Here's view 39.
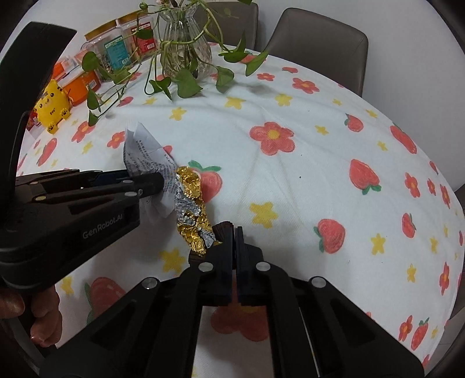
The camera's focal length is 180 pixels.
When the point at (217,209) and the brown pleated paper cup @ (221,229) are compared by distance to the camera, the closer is the brown pleated paper cup @ (221,229).
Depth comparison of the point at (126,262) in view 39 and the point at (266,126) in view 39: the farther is the point at (266,126) in view 39.
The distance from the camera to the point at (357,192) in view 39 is 167 millimeters.
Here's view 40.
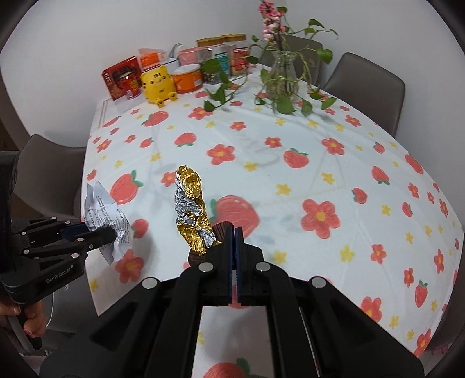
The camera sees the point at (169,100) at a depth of 522 millimeters.
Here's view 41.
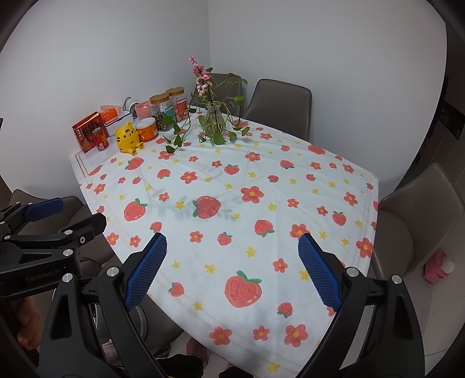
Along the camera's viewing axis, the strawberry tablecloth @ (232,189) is 539 millimeters out.
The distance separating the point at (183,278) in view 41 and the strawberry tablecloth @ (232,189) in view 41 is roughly 293 millimeters.
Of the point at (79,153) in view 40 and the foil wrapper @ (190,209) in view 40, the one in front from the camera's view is the foil wrapper @ (190,209) in view 40.
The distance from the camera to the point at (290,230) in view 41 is 439 millimeters.
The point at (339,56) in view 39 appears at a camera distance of 473 millimeters.
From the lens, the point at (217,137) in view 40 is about 374 millimeters away.
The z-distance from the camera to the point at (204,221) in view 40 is 127 millimeters.
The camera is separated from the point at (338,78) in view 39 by 528 millimeters.
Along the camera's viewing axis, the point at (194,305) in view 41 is 312 millimeters out.
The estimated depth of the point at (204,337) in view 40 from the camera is 164 millimeters.
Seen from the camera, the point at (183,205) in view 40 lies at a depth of 125 millimeters.
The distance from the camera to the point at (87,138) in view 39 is 227 millimeters.
